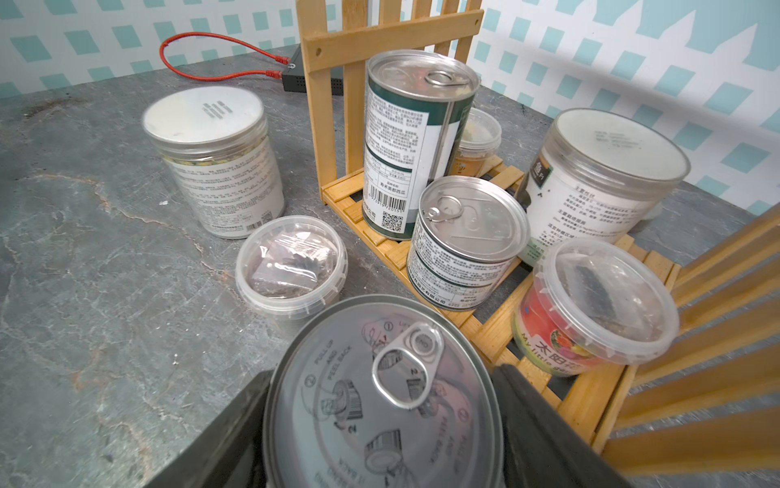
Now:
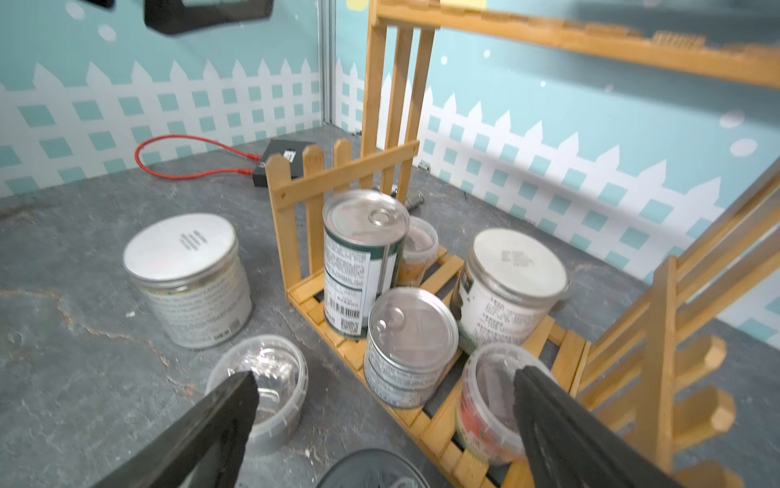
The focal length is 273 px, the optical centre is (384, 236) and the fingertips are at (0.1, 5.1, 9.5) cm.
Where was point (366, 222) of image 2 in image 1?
[421, 81]
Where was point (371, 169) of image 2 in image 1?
[422, 40]
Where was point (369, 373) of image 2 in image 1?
[416, 269]
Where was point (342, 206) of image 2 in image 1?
[390, 64]
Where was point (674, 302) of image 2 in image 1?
out of view
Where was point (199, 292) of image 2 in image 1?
[227, 167]
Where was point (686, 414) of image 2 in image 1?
out of view
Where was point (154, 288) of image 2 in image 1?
[177, 155]
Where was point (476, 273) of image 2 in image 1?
[557, 156]
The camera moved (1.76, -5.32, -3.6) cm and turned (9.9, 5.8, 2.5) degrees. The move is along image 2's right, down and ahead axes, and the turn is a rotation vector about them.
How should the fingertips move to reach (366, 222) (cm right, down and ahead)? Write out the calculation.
Match in image 1: (421, 81)
Lens distortion: small, but non-square pixels can throw off triangulation
Estimated depth ≈ 23.3 cm
Right of the camera = (x − centre x) × depth ÷ focal length = (366 − 384) × 23.3 ÷ 273 = -1.5 cm
Down from the camera = (y − centre y) × depth ÷ focal length = (222 − 236) × 23.3 ÷ 273 = -1.2 cm
Offset = (right, down, depth) − fingertips = (-1.5, -1.2, 23.3) − (0.1, 5.1, 9.5) = (-1.6, -6.3, 13.8) cm
Between the fingers? no
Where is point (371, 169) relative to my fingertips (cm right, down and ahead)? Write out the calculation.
Match in image 1: (422, 40)
Lens distortion: small, but non-square pixels can throw off triangulation
Estimated depth ≈ 32.2 cm
Right of the camera ≈ -1.5 cm
Down from the camera ≈ -7.4 cm
Offset = (right, down, depth) − fingertips = (-1.5, -7.4, 32.2) − (0.1, 5.1, 9.5) = (-1.6, -12.5, 22.7) cm
Between the fingers? no
